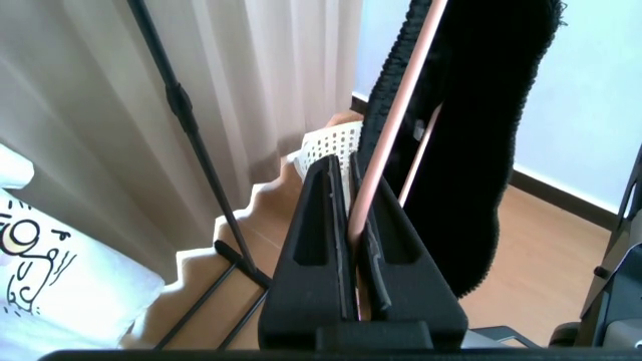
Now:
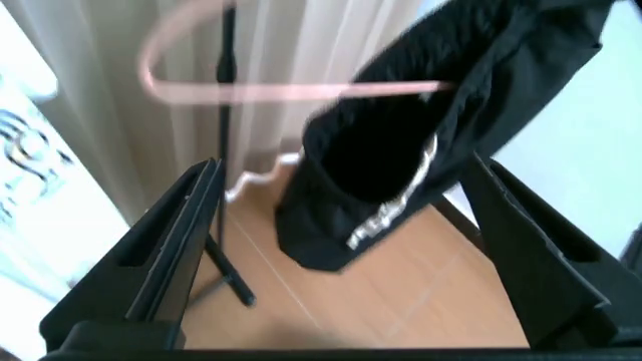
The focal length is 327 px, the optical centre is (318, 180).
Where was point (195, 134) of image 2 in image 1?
[189, 166]
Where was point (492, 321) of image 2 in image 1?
[544, 254]
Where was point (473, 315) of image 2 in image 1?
[524, 253]
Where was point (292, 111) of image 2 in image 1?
[276, 112]
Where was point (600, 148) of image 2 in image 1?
[606, 41]
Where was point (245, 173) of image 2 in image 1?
[254, 186]
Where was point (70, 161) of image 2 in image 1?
[69, 235]
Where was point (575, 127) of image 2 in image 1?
[571, 28]
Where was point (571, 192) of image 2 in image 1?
[588, 97]
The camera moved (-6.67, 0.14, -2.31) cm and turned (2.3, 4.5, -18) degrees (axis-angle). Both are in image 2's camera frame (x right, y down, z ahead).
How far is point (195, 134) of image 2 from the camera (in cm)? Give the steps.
Same point in image 1: (189, 166)
Lens distortion: small
Corrected for the turn = (189, 166) rotated by (-2.3, -4.5, 18) degrees = (168, 134)
Disparity in x = 168 − 195 = -27 px
Pixels from centre = 168 − 318 = -150 px
Depth = (focal length × move right − pixels from centre × move ahead) ÷ disparity = (327 × (-6.67) − (-150) × (-2.31)) ÷ (-27) = (-2181.09 − 346.5) ÷ (-27) = -2527.59 ÷ (-27) = 93.6 cm
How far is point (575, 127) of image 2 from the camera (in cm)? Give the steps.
Same point in image 1: (571, 28)
Lens distortion: small
Corrected for the turn = (571, 28) rotated by (-2.3, -4.5, 18) degrees = (559, 127)
Disparity in x = 559 − 575 = -16 px
Pixels from centre = 559 − 318 = 241 px
Depth = (focal length × move right − pixels from centre × move ahead) ÷ disparity = (327 × (-6.67) − 241 × (-2.31)) ÷ (-16) = (-2181.09 − (-556.71)) ÷ (-16) = -1624.38 ÷ (-16) = 101.5 cm
